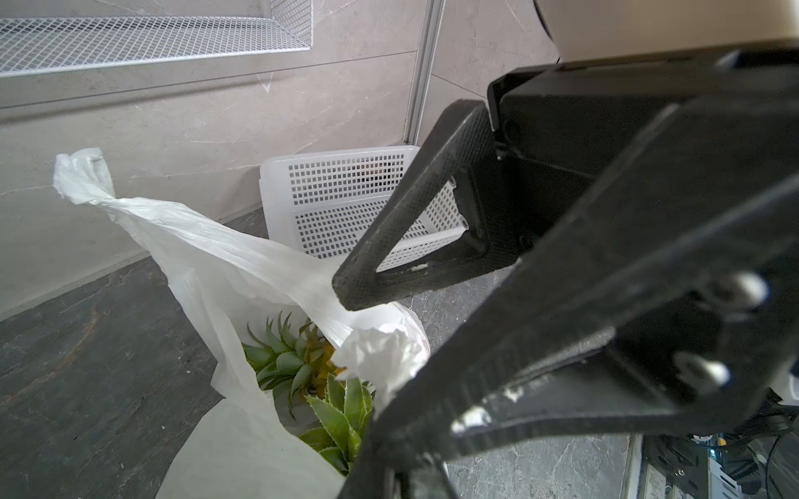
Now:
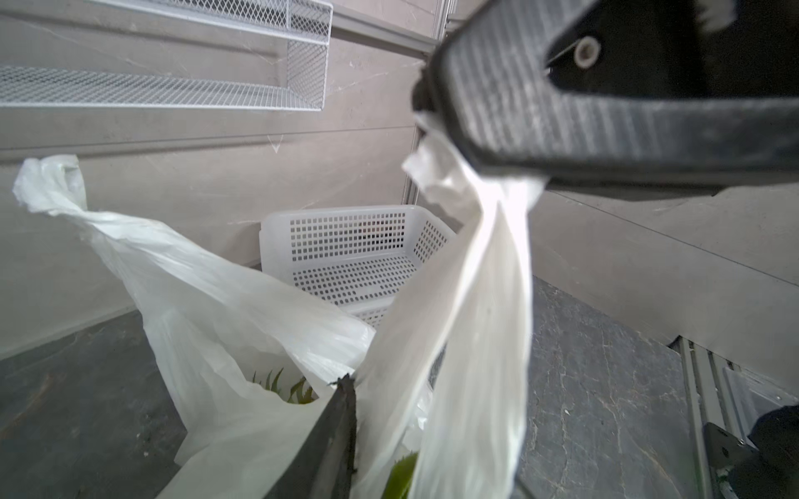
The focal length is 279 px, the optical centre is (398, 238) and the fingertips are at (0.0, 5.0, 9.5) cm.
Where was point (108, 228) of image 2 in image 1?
[140, 211]
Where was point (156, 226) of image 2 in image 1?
[179, 206]
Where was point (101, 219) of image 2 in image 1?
[133, 204]
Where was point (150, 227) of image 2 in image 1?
[175, 208]
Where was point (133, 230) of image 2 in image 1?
[163, 211]
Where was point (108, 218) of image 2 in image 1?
[139, 203]
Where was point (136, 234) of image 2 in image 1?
[166, 215]
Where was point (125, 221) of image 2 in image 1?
[154, 204]
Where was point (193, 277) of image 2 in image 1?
[216, 249]
